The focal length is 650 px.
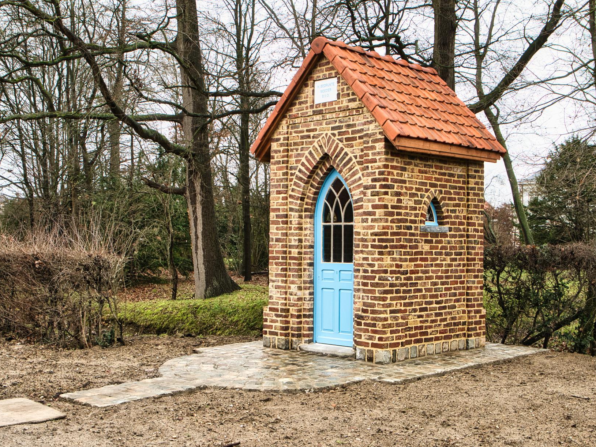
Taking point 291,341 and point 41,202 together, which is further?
point 41,202

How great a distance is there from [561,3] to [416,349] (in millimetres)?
9662

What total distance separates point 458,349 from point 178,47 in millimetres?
9659

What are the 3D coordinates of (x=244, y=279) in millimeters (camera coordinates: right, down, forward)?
(-1857, 1941, 22706)

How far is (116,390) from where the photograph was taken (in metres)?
7.71

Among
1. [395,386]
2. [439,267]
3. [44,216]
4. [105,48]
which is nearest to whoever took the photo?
[395,386]

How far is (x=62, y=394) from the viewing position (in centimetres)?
765

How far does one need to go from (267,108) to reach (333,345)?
712 centimetres

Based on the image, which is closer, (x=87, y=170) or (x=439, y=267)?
(x=439, y=267)

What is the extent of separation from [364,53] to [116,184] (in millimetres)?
11874

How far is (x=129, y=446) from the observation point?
5679 mm

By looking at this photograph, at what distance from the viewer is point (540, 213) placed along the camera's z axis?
83.7 ft

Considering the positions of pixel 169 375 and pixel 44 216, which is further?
pixel 44 216

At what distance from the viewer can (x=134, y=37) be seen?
522 inches

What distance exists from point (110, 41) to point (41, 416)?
9.23 meters

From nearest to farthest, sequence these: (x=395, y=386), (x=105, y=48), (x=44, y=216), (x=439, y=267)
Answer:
(x=395, y=386)
(x=439, y=267)
(x=105, y=48)
(x=44, y=216)

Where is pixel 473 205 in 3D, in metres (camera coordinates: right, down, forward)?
(2.84, -0.29, 10.58)

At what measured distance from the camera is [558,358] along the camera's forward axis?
10.1 metres

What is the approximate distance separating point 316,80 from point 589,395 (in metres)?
5.84

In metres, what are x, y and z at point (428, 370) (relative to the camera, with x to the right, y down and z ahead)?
(1.74, 1.96, 8.71)

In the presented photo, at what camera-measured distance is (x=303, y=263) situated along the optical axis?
33.8 ft

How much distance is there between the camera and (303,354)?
10.0 meters

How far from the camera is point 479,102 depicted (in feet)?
51.8
